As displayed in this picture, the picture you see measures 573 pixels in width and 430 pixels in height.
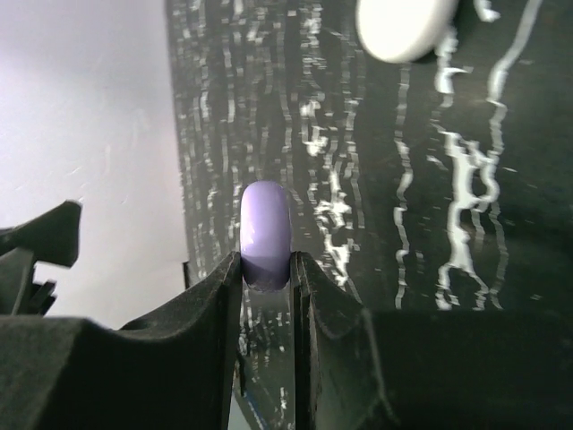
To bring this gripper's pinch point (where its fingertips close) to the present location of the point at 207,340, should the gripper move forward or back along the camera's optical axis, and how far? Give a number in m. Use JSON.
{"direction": "back", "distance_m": 0.077}

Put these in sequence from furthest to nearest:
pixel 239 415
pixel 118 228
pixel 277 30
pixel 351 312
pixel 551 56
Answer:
pixel 118 228 → pixel 239 415 → pixel 277 30 → pixel 551 56 → pixel 351 312

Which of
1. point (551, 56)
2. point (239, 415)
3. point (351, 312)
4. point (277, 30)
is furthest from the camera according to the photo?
point (239, 415)

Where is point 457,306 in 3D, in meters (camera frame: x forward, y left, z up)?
(0.167, -0.082, -0.042)

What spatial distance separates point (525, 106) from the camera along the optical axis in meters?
0.13

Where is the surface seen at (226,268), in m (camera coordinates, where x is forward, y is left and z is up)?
(0.118, 0.020, -0.017)

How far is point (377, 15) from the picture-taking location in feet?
0.54

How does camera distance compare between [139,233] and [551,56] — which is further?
[139,233]

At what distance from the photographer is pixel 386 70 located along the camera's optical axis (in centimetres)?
18.8

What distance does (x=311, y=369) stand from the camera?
80 mm

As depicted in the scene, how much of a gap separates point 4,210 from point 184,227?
0.34m

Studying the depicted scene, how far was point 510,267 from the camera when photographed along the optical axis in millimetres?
142

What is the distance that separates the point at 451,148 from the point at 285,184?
0.572 ft

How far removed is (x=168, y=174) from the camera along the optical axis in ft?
2.61

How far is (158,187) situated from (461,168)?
29.10 inches

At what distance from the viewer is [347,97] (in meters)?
0.22

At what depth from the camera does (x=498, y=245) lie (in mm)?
145

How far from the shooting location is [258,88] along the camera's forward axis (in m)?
0.34

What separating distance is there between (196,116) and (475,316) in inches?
23.33

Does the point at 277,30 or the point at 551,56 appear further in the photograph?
the point at 277,30

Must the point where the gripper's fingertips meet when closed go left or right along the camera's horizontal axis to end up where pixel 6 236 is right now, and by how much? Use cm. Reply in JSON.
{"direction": "left", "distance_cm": 26.3}

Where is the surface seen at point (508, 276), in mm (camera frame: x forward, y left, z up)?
(142, -91, -24)

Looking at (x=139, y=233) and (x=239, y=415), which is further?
(x=139, y=233)

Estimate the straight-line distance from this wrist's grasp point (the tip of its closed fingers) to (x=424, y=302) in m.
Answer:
0.09

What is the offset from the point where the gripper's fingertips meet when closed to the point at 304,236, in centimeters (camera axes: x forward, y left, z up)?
(14.6, -2.3, 0.2)

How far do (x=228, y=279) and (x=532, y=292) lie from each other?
11.7 cm

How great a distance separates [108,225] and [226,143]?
45.7 centimetres
